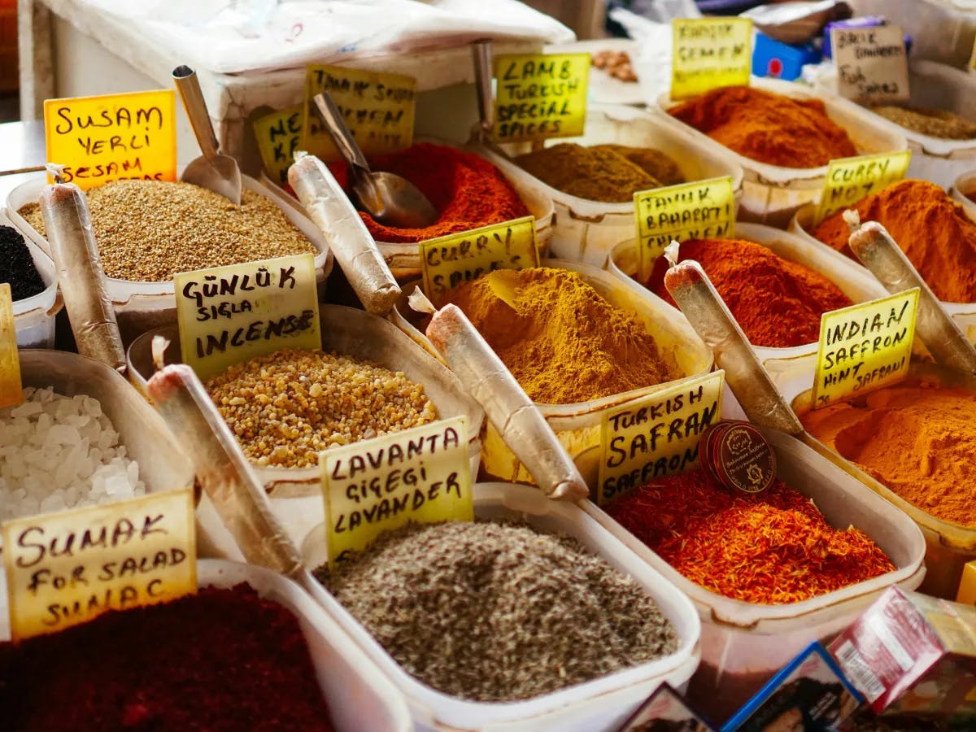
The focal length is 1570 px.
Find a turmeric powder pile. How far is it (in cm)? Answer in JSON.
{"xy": [561, 336], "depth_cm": 118.8}
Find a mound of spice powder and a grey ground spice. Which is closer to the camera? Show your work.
Mound of spice powder: at (747, 540), depth ≈ 104.9 cm
Grey ground spice: at (499, 609), depth ≈ 94.2 cm
Compare the depths: 94.2 < 104.9
Closer: grey ground spice
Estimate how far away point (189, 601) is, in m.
0.939
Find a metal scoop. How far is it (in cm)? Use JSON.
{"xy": [208, 142], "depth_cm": 129.2}
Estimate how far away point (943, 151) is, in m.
1.665
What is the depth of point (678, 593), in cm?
98.1
